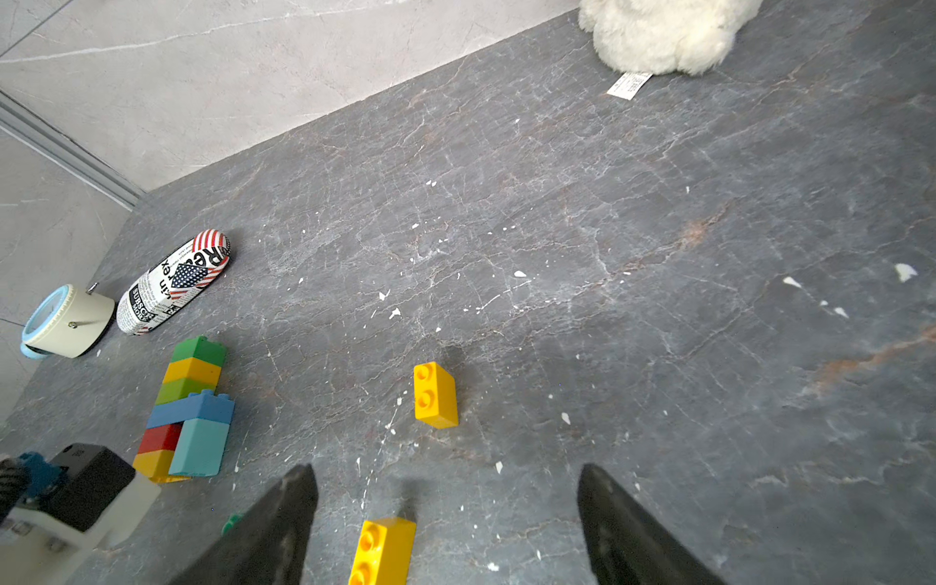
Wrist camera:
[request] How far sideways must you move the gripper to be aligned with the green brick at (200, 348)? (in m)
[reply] Probably 0.246 meters left.
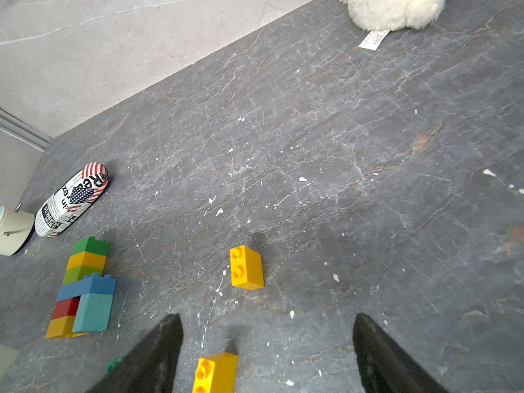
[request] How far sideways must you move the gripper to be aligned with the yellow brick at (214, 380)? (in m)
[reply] Probably 0.045 meters left.
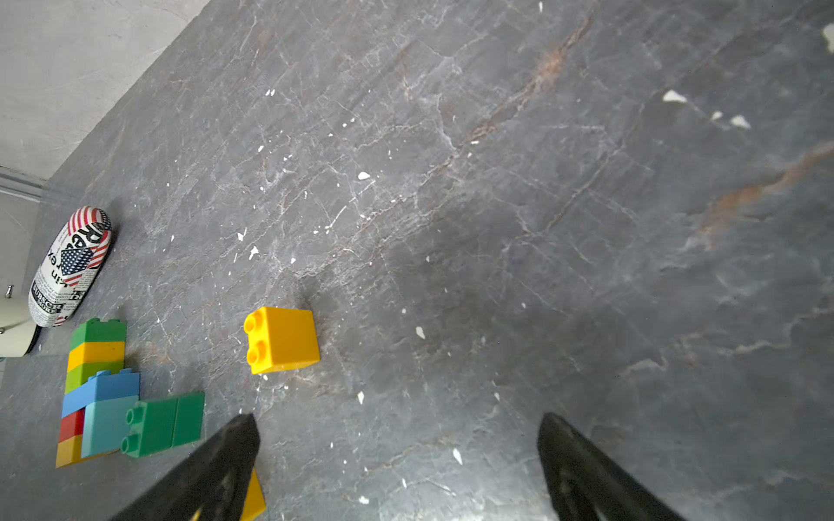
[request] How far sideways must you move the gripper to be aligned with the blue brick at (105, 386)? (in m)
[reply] Probably 0.262 meters left.
